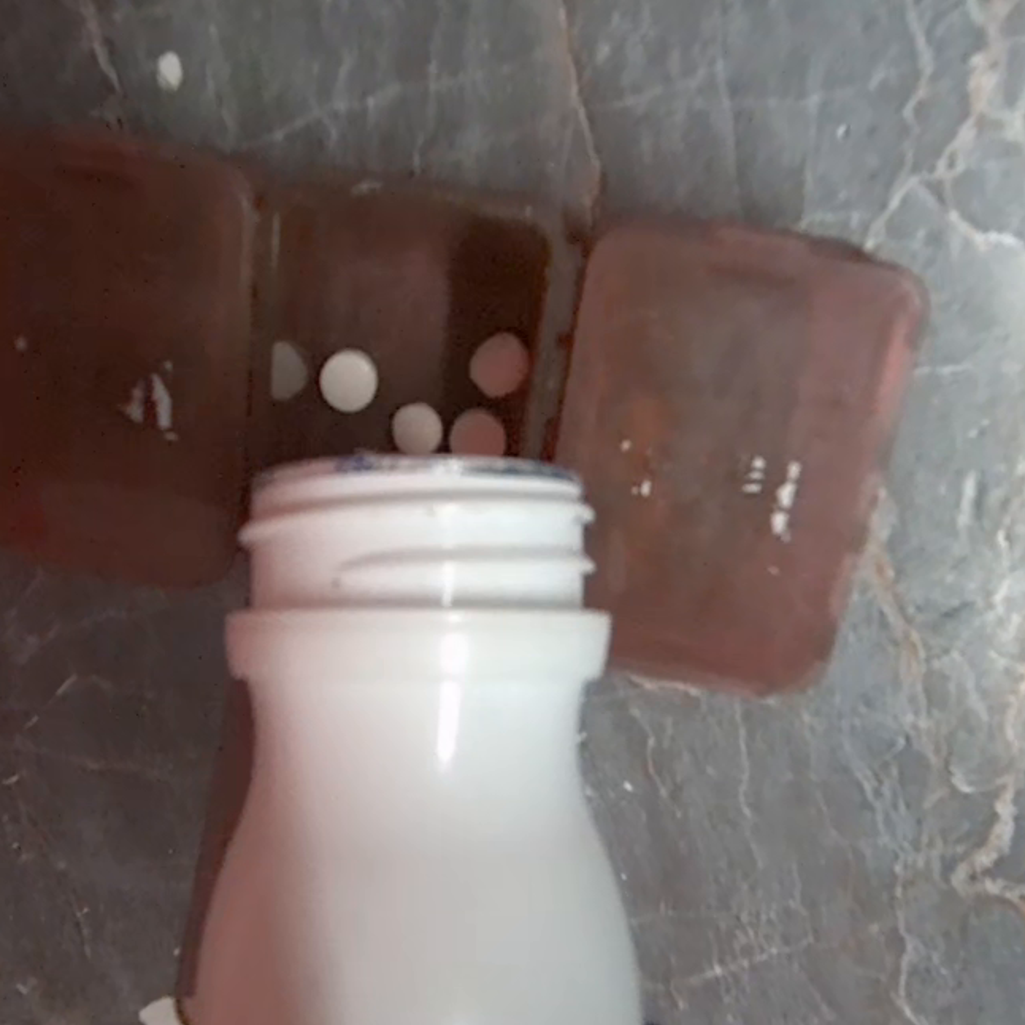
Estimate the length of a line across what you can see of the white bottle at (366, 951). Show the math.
True size ≈ 3.1 cm
Edges: (200, 951), (632, 951)
Size in the image = 632 − 200 = 432 px
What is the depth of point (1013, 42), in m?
0.100
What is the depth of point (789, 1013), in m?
0.143
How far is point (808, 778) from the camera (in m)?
0.131
